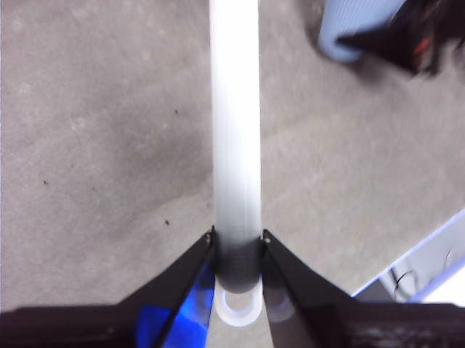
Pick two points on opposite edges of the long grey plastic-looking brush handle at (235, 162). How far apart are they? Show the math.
Physical size ~ 1.7 cm
Endpoints: (213, 163), (260, 162)
Size in the image = sqrt((260 - 213)**2 + (163 - 162)**2) = 47 px
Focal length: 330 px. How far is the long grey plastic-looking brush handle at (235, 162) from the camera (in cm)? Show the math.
Depth = focal length * physical size / size in the image = 330 * 1.7 / 47 = 11.9 cm
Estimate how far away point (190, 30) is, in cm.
39.1
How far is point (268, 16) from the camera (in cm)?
40.9
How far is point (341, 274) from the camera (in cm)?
31.8
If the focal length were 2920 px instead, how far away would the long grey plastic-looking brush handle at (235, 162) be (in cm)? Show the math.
Depth = focal length * physical size / size in the image = 2920 * 1.7 / 47 = 105.6 cm
